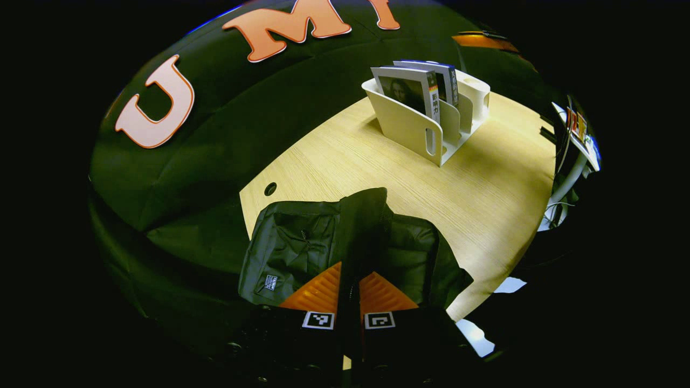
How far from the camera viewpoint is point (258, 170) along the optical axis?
0.618 metres

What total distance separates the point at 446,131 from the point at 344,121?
38.5 centimetres

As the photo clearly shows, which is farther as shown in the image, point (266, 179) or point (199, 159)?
point (266, 179)

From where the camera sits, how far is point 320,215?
0.349 m

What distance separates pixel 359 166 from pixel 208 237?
2.415 ft

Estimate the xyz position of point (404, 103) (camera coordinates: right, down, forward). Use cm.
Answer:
(14.2, -24.7, 33.2)

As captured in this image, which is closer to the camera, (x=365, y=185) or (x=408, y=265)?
(x=408, y=265)

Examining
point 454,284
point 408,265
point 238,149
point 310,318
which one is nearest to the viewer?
point 310,318

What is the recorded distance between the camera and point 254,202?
561mm

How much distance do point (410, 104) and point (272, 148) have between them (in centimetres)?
50.0

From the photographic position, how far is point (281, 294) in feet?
0.908

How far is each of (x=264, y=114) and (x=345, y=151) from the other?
30.7 cm

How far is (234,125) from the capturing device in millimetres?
423

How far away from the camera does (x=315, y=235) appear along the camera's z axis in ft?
1.088

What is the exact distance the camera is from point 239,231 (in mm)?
654

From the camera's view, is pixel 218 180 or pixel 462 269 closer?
pixel 462 269

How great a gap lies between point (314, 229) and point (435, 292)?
26.3 cm

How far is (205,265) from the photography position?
51.1cm

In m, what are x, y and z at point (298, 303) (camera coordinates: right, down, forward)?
(-0.027, 0.072, 0.081)

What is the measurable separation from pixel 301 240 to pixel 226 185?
459 mm

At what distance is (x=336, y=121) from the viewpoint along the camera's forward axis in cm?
62.4

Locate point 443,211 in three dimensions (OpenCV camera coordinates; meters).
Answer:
(0.214, 0.036, 0.325)

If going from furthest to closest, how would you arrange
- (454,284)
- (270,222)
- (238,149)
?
(238,149) > (270,222) > (454,284)
